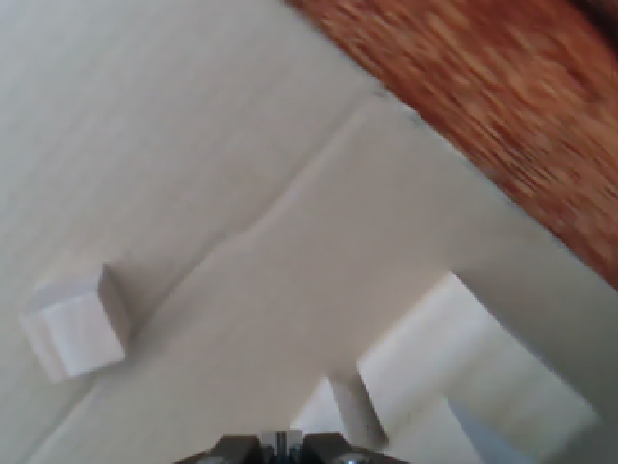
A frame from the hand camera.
The distance from the camera to pixel (540,343) is 14 in.
The distance from the camera to pixel (86,307) is 11 in.
The distance from the camera to pixel (148,277) is 12 in.
The distance from the camera to pixel (582,250) is 13 in.
The distance from the camera to pixel (520,268) is 13 in.
The distance from the camera to pixel (504,284) is 13 in.
The distance from the camera to pixel (371,209) is 12 in.
